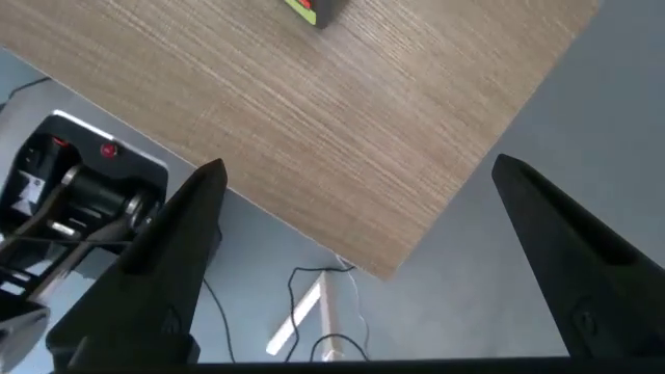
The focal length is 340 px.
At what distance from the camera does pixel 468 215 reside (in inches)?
41.13

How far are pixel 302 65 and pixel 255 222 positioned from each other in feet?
2.724

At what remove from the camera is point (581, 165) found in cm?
101.3

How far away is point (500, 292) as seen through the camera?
3.666ft

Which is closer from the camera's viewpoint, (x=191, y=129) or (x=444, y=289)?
(x=191, y=129)

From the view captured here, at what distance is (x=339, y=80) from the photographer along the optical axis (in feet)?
0.809

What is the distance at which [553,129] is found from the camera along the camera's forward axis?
0.980 metres

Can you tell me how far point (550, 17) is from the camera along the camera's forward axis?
0.829ft

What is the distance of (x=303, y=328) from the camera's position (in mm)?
1100

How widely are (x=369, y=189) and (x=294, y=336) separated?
0.985 metres

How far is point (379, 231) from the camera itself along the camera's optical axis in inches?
10.54

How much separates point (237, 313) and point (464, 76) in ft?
3.421

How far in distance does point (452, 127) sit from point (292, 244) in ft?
2.783

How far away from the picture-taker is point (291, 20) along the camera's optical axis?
234mm

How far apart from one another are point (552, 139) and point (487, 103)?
0.900 m

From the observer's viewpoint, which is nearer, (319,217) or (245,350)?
(319,217)

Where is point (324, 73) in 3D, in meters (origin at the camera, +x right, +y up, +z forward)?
(-0.005, 0.080, 0.244)

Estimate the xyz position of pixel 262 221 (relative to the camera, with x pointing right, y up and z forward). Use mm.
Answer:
(-206, -111, 1022)

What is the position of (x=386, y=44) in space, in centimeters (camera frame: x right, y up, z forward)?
(4.0, 10.1, 24.5)

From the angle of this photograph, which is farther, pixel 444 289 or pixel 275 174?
pixel 444 289

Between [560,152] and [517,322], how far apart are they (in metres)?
0.588
